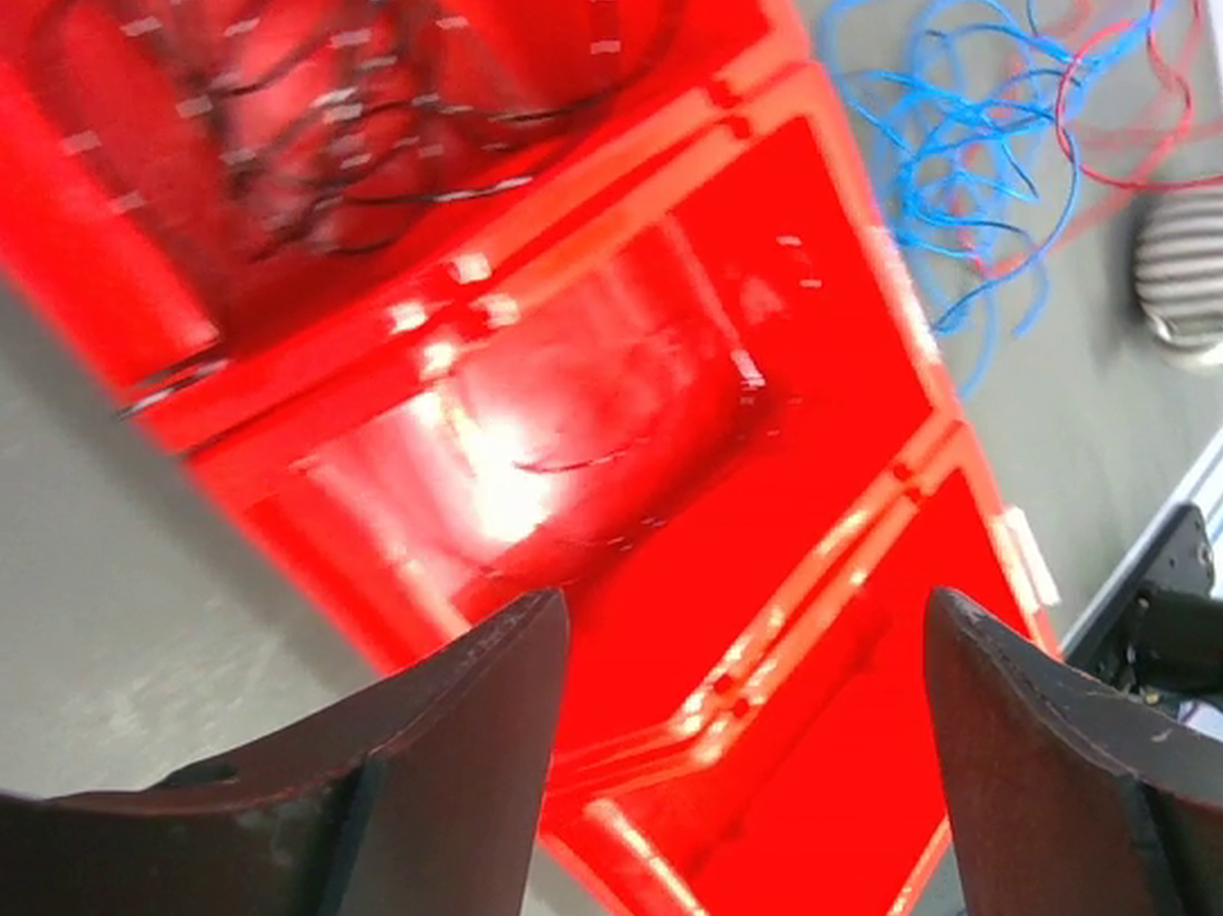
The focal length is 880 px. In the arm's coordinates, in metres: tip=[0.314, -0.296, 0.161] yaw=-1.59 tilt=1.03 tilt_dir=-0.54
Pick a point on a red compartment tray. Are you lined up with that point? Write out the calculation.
Red compartment tray: at (770, 869)
Going straight down, the gripper lands at: (436, 552)
Gap right in the image ~ 0.110 m
Gap up in the image ~ -0.120 m
Image right, in the arm's axes = (cos(yaw), sin(yaw)) = (cos(-1.59), sin(-1.59)) = (-0.019, -1.000)
Image up, in the arm's axes = (-sin(yaw), cos(yaw)) = (1.000, -0.019)
Move = gap right * image right + gap up * image up = 0.110 * (-0.019, -1.000) + (-0.120) * (1.000, -0.019) = (-0.122, -0.108) m
Goal = tip + move = (0.314, -0.296) + (-0.122, -0.108) = (0.192, -0.404) m
Distance to move = sqrt((-0.122)**2 + (-0.108)**2) = 0.163 m
Lined up (within 0.02 m)? 0.163 >= 0.02, so no
